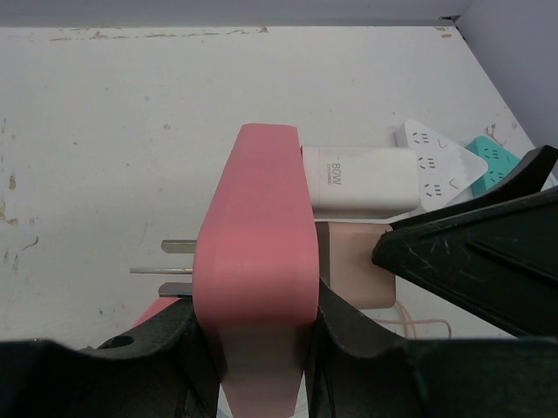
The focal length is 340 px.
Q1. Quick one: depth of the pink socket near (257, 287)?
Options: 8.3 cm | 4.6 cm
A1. 8.3 cm

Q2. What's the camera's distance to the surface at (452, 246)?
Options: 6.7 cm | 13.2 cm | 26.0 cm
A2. 13.2 cm

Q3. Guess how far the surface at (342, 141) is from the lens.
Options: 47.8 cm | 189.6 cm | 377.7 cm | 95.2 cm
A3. 47.8 cm

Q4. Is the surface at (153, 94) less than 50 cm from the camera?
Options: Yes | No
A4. Yes

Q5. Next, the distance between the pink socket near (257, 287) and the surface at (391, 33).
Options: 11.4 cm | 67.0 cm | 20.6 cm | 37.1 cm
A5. 67.0 cm

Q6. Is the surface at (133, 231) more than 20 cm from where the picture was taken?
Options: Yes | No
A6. Yes

